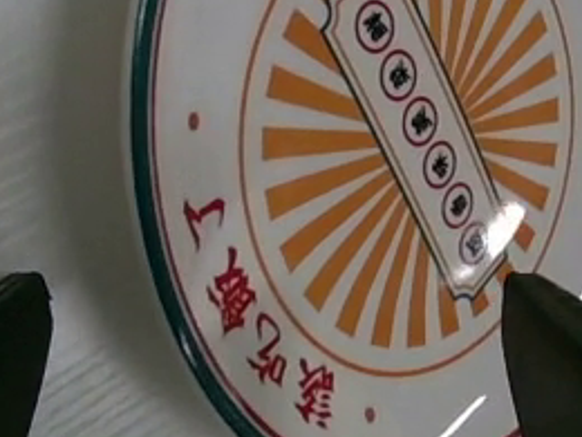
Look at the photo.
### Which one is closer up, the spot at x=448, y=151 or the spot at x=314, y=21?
Should be the spot at x=314, y=21.

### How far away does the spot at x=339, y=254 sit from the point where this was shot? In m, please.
It's about 0.193 metres away.

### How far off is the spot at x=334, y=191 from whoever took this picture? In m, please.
The depth is 0.189 metres.

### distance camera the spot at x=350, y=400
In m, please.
Approximately 0.196 metres.

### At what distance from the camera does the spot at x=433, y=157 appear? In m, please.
Approximately 0.207 metres.

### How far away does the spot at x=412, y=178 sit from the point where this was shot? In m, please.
Maybe 0.204 metres.

